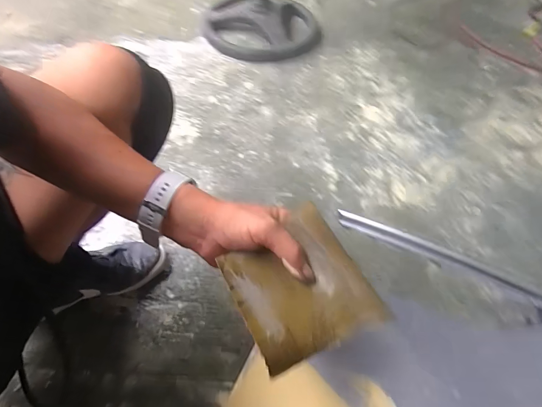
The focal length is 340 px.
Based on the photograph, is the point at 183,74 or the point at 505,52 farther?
the point at 505,52

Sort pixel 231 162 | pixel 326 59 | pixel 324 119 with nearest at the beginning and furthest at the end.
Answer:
pixel 231 162 < pixel 324 119 < pixel 326 59

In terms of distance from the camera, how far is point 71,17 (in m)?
1.30

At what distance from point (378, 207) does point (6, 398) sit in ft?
2.68

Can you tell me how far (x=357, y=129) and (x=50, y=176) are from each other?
82.6 centimetres

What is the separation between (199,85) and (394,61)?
2.340ft

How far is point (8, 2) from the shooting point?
4.422ft

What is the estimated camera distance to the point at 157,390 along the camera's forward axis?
1.934ft

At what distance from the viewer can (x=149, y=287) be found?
697 mm

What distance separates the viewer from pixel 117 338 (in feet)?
2.07

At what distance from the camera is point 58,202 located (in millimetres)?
418

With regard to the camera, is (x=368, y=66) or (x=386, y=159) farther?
(x=368, y=66)

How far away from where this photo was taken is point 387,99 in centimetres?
107.6

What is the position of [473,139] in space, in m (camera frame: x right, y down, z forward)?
(0.588, -0.187, 0.969)

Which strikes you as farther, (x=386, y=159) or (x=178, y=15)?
(x=178, y=15)

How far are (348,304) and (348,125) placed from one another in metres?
0.78

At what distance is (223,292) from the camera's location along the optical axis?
2.255 ft

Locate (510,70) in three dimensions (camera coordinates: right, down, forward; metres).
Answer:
(0.859, -0.476, 1.195)

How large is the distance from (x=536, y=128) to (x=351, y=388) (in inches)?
42.42

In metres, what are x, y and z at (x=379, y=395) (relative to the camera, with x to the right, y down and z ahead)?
(0.113, 0.200, 0.355)

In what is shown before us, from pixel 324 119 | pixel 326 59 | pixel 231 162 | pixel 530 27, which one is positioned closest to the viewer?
pixel 231 162

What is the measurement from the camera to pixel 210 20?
122.7 centimetres

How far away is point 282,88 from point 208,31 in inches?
14.40
